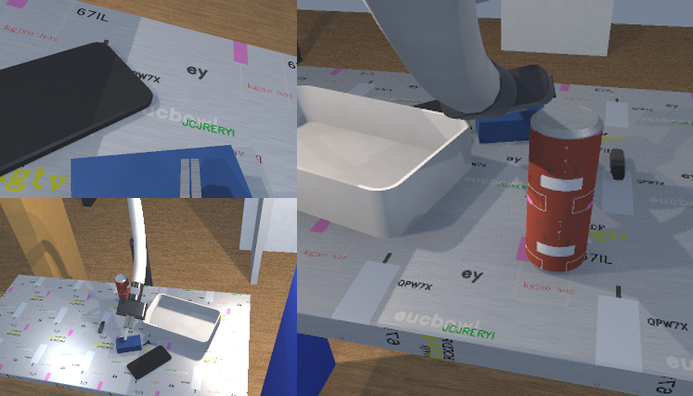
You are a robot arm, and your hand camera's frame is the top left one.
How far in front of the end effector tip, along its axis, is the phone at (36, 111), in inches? ~2.0 in.
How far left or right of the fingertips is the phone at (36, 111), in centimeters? 9.5 cm left.
